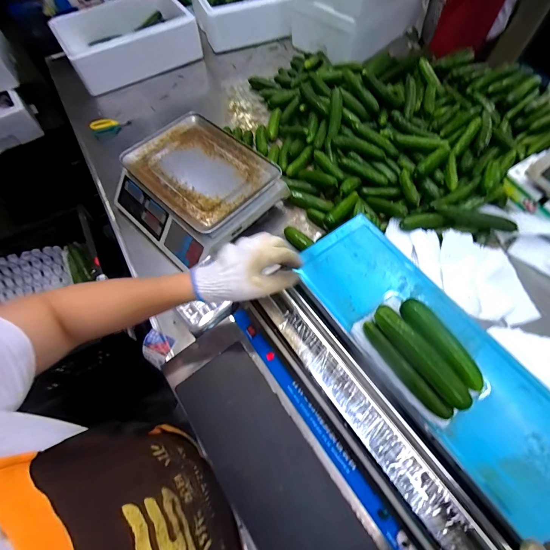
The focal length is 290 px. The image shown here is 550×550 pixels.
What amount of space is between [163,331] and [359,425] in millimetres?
425

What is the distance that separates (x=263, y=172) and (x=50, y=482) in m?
0.62

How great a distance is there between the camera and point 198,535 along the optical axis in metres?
0.31

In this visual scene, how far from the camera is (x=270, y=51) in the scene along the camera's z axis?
106.7 centimetres

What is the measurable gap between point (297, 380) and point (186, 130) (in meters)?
0.65

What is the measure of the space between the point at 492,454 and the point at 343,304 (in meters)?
0.26

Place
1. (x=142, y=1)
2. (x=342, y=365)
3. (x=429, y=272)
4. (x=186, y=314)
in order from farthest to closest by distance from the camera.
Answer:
1. (x=142, y=1)
2. (x=429, y=272)
3. (x=186, y=314)
4. (x=342, y=365)

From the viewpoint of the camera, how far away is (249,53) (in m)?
1.00

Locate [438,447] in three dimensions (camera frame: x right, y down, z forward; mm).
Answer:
(205, 215, 368)

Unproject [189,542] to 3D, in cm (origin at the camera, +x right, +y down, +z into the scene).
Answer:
(-8.1, 25.4, 27.9)

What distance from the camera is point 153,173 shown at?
2.277 feet

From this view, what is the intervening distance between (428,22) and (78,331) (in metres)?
1.36

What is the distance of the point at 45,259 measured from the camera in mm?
837

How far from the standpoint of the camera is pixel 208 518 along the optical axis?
357mm

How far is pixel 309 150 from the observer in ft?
2.64

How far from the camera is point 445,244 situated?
0.64 metres

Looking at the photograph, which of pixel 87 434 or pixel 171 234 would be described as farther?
pixel 171 234

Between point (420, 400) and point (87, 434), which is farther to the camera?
point (420, 400)

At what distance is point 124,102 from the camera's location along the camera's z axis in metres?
0.95

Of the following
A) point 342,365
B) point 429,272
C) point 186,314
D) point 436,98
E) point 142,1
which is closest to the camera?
point 342,365

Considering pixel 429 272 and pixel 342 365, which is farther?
pixel 429 272

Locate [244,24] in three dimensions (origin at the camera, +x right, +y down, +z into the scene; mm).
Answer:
(-102, -849, 997)

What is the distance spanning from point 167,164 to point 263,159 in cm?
22.9
